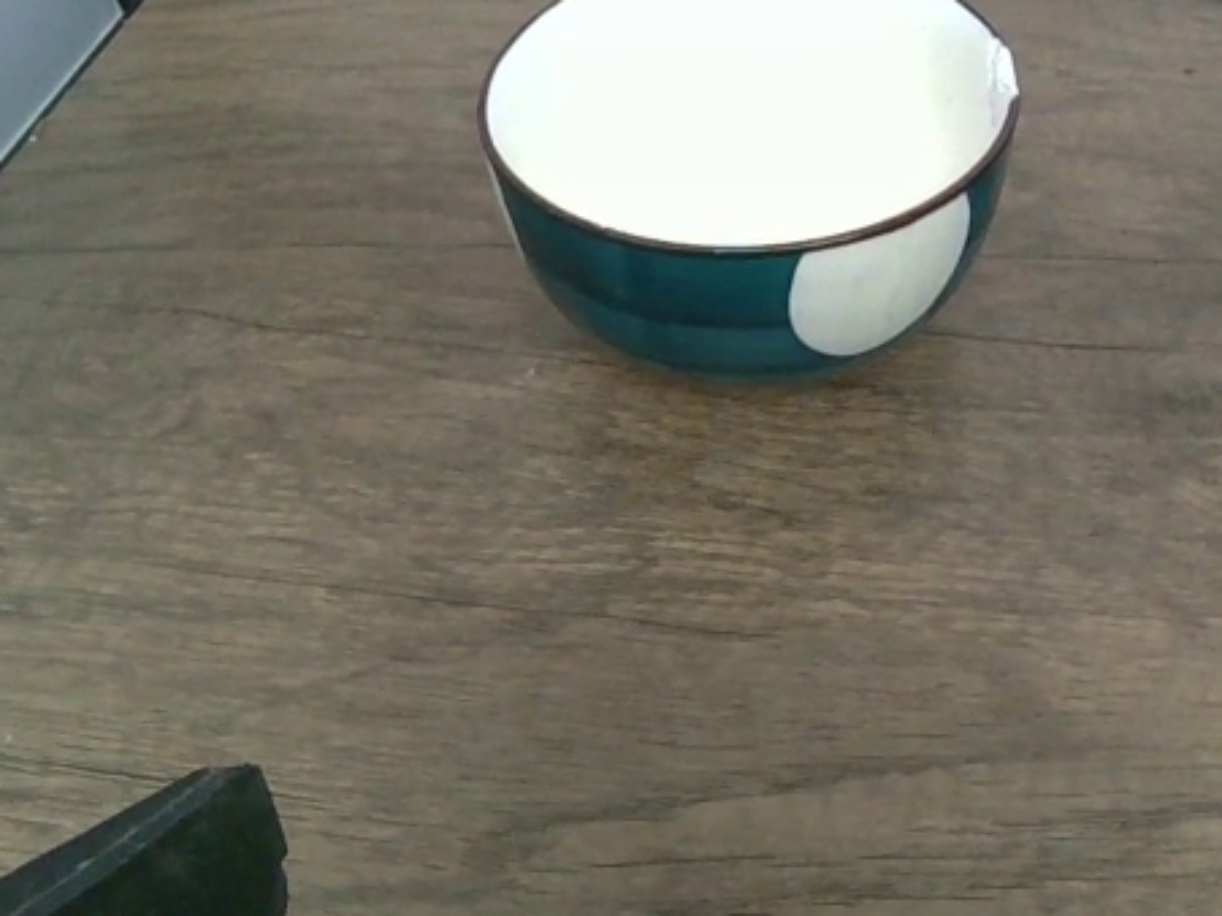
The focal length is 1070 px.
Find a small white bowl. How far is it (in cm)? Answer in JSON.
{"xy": [749, 161], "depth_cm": 27.3}
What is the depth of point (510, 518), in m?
0.23
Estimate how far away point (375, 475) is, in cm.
24.1
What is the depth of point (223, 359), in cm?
26.5
